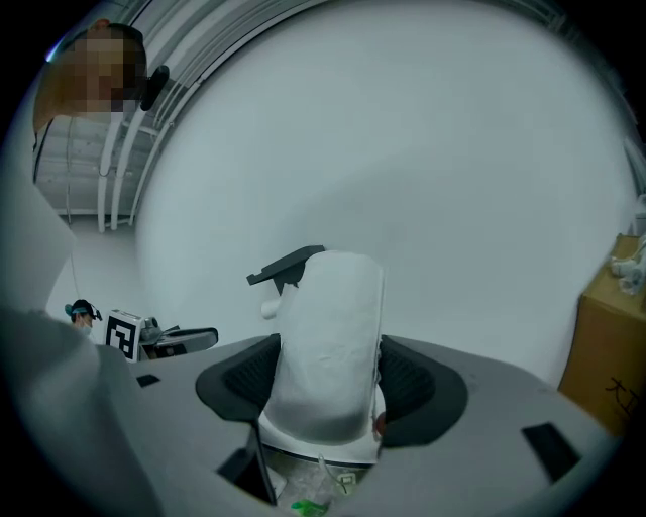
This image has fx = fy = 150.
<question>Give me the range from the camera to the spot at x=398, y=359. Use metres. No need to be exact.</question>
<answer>0.07 metres</answer>
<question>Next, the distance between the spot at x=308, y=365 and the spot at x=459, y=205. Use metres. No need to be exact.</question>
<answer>0.39 metres</answer>
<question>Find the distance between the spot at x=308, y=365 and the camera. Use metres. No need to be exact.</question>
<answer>0.09 metres</answer>
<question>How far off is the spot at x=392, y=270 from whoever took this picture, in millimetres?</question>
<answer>312 millimetres</answer>
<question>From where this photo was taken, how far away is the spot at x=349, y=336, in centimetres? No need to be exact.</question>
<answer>9 centimetres</answer>
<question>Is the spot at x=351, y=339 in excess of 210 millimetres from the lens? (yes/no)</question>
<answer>no</answer>
